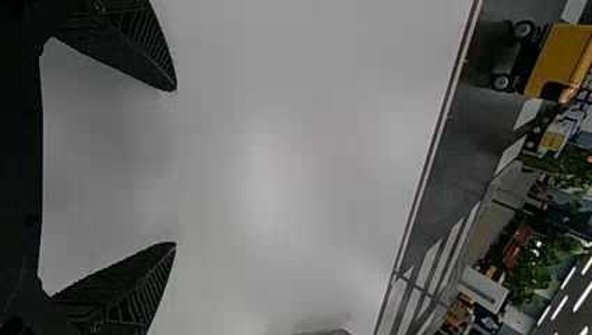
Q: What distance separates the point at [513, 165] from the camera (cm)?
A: About 670.0 cm.
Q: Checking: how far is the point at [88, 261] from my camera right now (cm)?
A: About 19.7 cm.
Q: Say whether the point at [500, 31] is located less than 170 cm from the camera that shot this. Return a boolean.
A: False
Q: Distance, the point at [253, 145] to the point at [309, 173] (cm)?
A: About 8.7 cm.
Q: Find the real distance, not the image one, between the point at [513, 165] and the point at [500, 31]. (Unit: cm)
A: About 475.8 cm.
